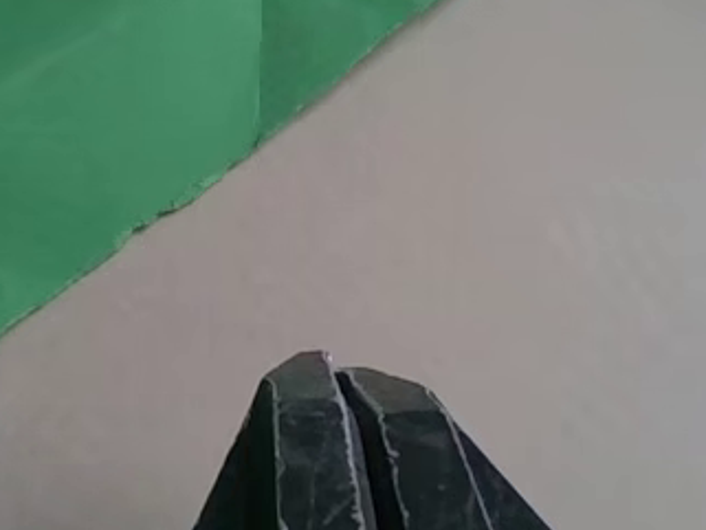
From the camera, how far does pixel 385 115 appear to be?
16.2cm

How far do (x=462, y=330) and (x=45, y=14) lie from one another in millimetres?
101

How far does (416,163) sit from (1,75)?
0.080 metres

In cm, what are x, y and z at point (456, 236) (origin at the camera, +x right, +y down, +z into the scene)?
(1.8, -0.5, 15.1)

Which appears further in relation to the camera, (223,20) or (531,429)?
(223,20)

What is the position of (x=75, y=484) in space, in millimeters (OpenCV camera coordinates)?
(-42, 33, 125)

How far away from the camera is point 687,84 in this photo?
0.176 metres

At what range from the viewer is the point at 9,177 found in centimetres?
14.7

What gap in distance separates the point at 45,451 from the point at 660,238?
110 mm

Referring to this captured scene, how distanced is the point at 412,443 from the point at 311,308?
2.71 inches

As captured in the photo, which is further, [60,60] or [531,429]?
[60,60]

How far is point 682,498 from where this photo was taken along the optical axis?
133 millimetres

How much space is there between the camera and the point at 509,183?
0.519 ft

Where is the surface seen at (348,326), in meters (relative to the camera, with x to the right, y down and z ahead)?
(-0.001, 0.010, 0.140)

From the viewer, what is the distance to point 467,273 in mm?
147

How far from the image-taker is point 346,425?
0.246 feet

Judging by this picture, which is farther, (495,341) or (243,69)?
(243,69)

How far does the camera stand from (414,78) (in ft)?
0.550

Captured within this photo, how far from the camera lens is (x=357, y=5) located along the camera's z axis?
0.175 meters

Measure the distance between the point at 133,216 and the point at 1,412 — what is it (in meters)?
0.040
